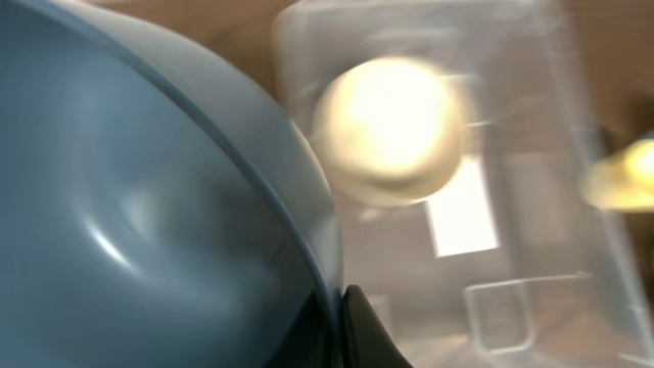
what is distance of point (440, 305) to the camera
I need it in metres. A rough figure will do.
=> The camera is 0.39 m from point (440, 305).
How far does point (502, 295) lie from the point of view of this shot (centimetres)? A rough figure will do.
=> 40 cm or so.
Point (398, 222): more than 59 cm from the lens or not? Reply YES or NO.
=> NO
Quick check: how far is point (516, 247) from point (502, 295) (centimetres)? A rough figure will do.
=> Roughly 6 cm in a straight line.
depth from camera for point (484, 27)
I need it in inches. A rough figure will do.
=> Its depth is about 20 in.
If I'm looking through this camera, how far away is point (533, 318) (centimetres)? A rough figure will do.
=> Depth: 40 cm.
